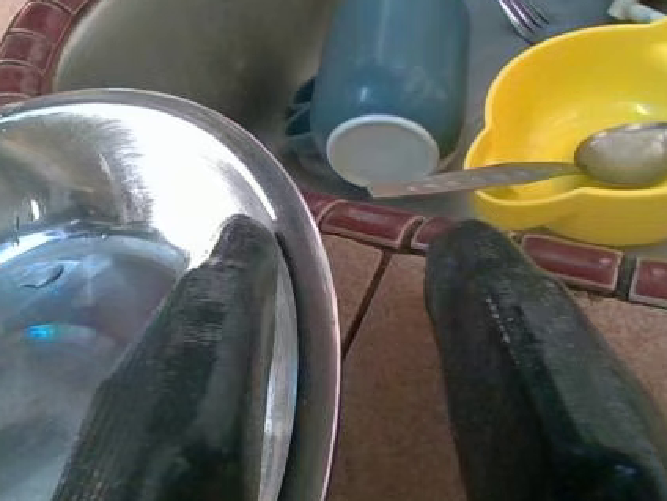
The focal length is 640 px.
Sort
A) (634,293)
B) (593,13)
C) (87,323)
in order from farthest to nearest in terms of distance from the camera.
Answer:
(593,13) > (87,323) > (634,293)

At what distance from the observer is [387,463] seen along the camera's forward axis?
10.7cm

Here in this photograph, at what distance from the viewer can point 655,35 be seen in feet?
0.952

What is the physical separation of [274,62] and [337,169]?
3.52 inches

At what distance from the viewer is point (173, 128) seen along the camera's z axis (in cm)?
13.6

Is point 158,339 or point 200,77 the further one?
point 200,77

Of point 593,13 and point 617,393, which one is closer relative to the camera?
point 617,393

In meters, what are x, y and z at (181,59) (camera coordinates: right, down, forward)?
(-0.074, -0.094, 0.302)

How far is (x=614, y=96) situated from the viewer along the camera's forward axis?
30.0cm

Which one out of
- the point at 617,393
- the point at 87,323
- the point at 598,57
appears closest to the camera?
the point at 617,393

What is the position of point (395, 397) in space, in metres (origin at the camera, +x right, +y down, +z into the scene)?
(0.011, 0.025, 0.113)

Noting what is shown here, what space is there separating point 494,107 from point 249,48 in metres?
0.141

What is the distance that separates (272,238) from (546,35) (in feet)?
1.087

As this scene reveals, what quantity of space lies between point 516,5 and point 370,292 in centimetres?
33.2

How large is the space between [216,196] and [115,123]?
0.032 metres

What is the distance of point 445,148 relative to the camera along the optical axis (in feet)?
1.010

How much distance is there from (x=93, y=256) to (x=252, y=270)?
87 millimetres

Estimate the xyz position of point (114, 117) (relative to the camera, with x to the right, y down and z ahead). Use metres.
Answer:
(-0.051, -0.031, 0.143)

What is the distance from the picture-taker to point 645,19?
1.162 feet

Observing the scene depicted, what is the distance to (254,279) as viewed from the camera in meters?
0.084

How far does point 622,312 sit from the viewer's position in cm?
11.3

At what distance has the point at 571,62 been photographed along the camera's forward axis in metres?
0.300

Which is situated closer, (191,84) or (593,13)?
(191,84)
